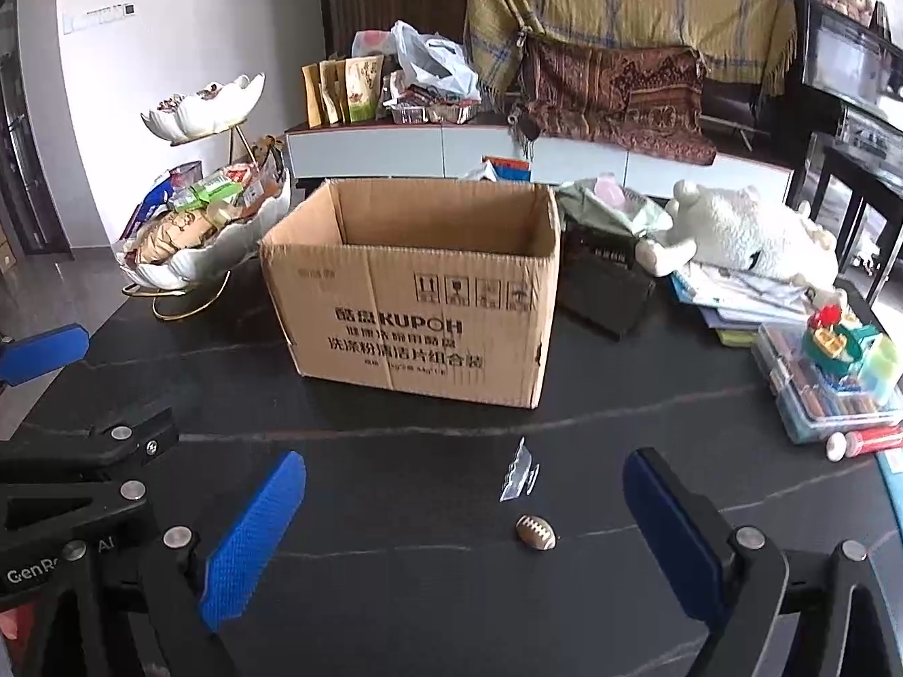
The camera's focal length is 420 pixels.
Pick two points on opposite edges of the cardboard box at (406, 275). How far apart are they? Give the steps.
Physical span ≈ 20.6 cm
Opposite edges: (394, 389), (418, 179)
Apparent span = √((418 - 394)² + (389 - 179)²) = 211 px
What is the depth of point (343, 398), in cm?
38.2
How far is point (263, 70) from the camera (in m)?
2.476
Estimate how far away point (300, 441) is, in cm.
34.4
